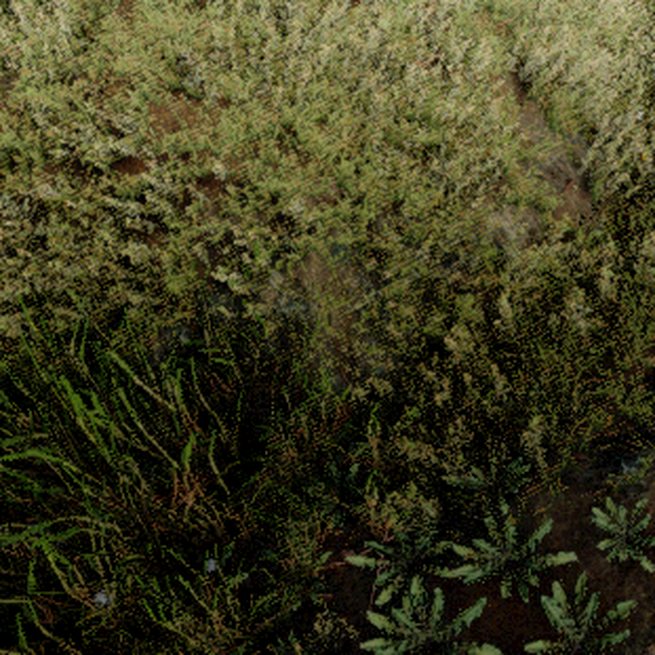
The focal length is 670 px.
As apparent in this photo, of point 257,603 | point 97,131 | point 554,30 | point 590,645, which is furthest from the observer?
point 554,30

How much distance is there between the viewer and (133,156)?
247 cm

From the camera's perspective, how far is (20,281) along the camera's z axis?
2.51m

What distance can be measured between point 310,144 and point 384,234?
16.0 inches

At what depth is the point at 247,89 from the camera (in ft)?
8.26

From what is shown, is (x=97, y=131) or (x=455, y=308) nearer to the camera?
(x=455, y=308)

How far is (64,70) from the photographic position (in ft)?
8.37

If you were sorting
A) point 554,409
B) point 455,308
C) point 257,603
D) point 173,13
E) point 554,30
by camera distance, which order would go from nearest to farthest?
1. point 257,603
2. point 554,409
3. point 455,308
4. point 173,13
5. point 554,30

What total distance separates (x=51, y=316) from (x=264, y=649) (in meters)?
1.45

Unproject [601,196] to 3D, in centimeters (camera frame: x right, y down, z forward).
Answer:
(111, -52, 270)

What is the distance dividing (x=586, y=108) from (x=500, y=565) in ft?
7.06

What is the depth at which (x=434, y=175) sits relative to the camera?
255cm

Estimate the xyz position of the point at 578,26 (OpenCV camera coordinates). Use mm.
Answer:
(1293, -1506, 3530)

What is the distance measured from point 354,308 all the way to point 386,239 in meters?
0.26

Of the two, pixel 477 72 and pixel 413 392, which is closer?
pixel 413 392

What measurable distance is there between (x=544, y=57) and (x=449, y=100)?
0.55 m

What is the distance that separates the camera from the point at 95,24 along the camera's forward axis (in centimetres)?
270

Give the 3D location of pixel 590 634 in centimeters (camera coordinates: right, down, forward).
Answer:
(66, 76, 153)

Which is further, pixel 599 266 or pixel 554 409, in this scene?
pixel 599 266

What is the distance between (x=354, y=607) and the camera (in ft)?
6.03

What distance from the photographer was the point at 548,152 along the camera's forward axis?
8.91 ft

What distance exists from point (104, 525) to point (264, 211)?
115 centimetres

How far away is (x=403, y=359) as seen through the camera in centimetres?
235
